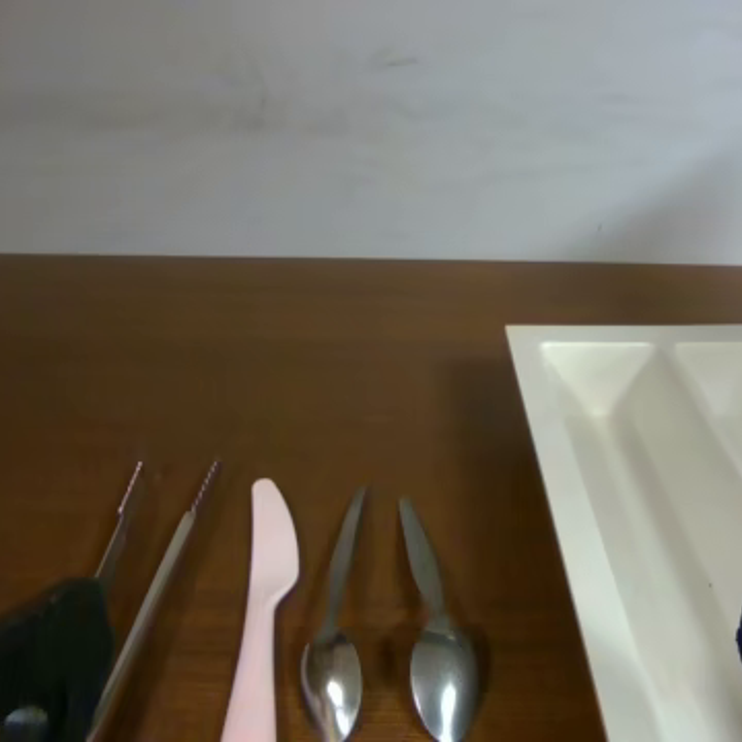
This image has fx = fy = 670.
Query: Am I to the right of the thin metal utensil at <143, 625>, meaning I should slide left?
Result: yes
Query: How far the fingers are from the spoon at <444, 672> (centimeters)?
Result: about 17.8 cm
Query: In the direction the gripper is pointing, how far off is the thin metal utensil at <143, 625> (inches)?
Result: about 5.4 in
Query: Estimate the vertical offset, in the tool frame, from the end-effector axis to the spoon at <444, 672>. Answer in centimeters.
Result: down by 14.2 cm
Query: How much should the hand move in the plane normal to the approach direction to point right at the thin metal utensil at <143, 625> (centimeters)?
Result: left by 12.2 cm / down by 15.0 cm
